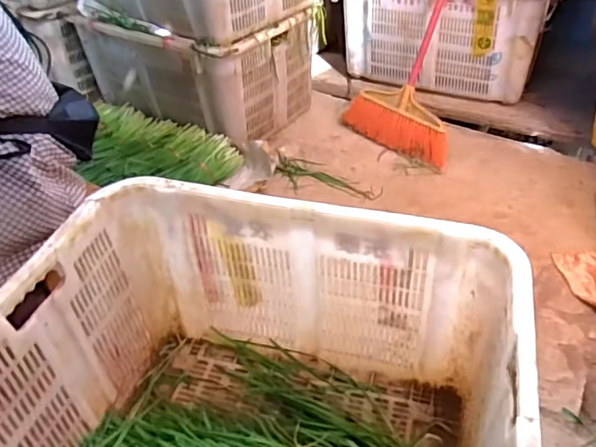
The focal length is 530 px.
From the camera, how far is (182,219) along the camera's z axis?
898 millimetres

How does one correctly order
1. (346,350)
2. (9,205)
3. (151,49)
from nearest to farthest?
(9,205) < (346,350) < (151,49)

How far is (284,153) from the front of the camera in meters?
1.530

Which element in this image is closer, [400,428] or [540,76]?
[400,428]

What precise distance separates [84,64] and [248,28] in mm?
681

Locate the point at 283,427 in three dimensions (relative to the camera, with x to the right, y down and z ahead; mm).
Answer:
(-19, 321, 880)

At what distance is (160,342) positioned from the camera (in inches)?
41.74

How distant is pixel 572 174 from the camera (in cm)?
136.3

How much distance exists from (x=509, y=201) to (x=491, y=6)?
1.787 feet

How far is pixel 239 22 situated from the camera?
1282 mm

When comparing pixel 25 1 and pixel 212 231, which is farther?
pixel 25 1

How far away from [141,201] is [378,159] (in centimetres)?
75.7

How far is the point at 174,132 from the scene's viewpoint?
1.524m

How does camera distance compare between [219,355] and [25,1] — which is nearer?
[219,355]

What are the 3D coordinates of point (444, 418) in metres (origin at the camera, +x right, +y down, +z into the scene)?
(0.249, 0.326, 0.904)

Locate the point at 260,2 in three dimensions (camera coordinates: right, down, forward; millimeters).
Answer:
(-93, -552, 1300)

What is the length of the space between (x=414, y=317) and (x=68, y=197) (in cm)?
62.9

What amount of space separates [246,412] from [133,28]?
3.305ft

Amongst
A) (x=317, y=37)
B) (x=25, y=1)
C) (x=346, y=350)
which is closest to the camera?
(x=346, y=350)

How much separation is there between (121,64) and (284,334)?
0.953m

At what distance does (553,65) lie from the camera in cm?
198.1

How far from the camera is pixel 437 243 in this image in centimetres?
76.7

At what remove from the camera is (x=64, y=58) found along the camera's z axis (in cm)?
167.1
